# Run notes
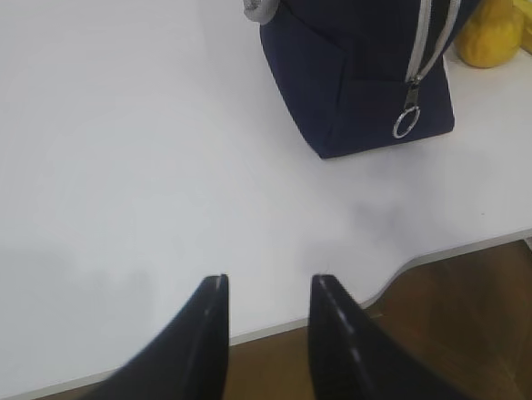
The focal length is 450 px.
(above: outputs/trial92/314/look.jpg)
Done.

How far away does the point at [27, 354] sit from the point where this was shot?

33.9cm

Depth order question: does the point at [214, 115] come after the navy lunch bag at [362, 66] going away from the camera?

Yes

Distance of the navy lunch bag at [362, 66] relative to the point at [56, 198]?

29.9cm

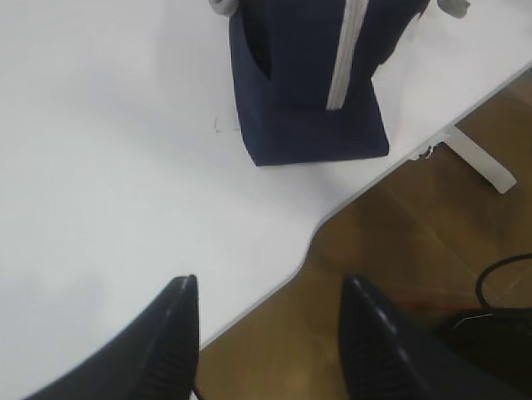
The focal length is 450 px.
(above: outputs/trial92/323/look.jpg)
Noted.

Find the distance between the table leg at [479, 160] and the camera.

120.1cm

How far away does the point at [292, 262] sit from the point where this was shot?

41.2cm

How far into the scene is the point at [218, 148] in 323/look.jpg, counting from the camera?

46.8cm

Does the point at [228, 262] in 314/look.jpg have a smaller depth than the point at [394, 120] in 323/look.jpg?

Yes

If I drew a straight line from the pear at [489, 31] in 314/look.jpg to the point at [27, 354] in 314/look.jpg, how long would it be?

49.9cm

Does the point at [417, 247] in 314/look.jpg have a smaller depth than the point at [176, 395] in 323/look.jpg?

No

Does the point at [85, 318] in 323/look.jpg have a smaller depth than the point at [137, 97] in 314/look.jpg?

Yes

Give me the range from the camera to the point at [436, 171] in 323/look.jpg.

122.4cm

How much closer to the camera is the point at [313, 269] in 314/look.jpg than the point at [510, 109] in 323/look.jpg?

92.0cm

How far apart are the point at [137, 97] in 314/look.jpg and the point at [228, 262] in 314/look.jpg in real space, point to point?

23.4cm

